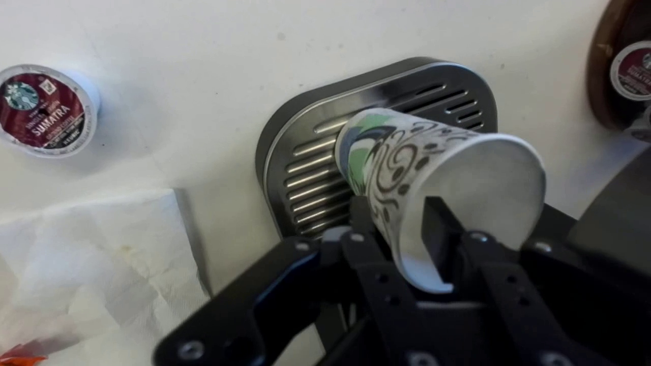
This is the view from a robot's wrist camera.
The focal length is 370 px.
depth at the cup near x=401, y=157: 183 millimetres
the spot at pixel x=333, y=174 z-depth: 279 millimetres
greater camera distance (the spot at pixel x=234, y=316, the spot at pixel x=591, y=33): The spot at pixel x=591, y=33
